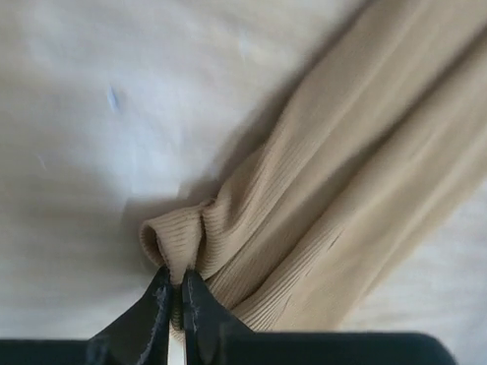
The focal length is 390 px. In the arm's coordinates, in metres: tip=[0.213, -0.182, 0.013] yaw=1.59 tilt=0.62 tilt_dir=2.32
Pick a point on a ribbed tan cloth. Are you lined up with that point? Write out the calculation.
Ribbed tan cloth: at (386, 135)
Spot straight below the gripper: (172, 271)
Gap right in the image ≈ 0.115 m
Gap up in the image ≈ 0.041 m
Image right, in the arm's axes = (cos(yaw), sin(yaw)) = (cos(1.59), sin(1.59)) = (-0.019, 1.000)
Image up, in the arm's axes = (-sin(yaw), cos(yaw)) = (-1.000, -0.019)
Move = gap right × image right + gap up × image up = 0.115 × (-0.019, 1.000) + 0.041 × (-1.000, -0.019) = (-0.043, 0.114) m
Goal = tip + move = (0.213, -0.182) + (-0.043, 0.114) = (0.170, -0.068) m
Length of the move = √((-0.043)² + 0.114²) = 0.122 m
Lined up (within 0.02 m)? 0.122 ≥ 0.02, so no
